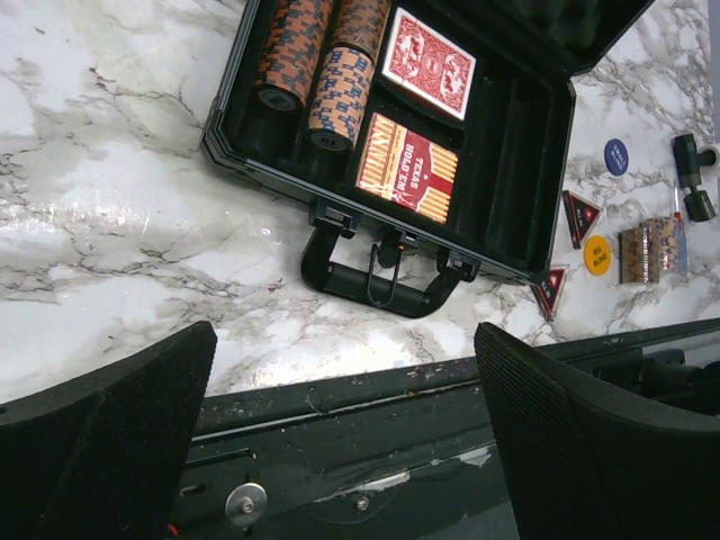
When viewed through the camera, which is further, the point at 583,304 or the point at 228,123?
the point at 583,304

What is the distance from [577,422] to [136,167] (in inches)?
11.89

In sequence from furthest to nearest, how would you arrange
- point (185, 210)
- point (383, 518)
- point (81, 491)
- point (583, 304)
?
point (583, 304) > point (383, 518) > point (185, 210) > point (81, 491)

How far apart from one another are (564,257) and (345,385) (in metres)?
0.30

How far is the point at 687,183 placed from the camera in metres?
0.64

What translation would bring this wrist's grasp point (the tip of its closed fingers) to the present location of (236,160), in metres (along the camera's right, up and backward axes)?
(-0.073, 0.091, -0.127)

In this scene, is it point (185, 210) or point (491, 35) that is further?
point (491, 35)

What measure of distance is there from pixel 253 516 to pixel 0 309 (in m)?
0.21

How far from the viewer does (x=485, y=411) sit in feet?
1.44

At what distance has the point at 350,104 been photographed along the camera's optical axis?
319mm

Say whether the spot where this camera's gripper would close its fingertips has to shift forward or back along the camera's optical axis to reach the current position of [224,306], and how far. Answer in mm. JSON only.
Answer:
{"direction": "forward", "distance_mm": 168}

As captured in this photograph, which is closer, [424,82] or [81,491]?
[81,491]

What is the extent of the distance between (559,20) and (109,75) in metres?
0.39

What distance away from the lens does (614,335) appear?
550 mm

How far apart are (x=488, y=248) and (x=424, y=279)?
0.06 meters

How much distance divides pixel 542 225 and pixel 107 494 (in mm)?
417

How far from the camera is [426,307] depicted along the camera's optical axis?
1.252 feet

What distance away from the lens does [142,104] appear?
0.968 feet

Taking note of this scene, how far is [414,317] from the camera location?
0.39 m

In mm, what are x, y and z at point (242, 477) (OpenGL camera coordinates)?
(-87, -145, -315)

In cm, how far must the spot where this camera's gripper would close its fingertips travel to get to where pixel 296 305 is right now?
20.1

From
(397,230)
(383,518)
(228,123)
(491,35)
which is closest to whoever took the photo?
(228,123)

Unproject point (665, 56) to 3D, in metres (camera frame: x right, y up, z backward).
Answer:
(0.440, 0.319, -0.636)

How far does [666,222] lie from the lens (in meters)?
0.55

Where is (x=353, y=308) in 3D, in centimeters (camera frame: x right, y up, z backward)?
(-0.8, -2.8, -36.9)

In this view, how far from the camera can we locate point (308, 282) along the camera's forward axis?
0.34 metres

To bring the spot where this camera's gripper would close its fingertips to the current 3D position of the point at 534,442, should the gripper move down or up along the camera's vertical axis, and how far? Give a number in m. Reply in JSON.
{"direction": "down", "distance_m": 0.019}
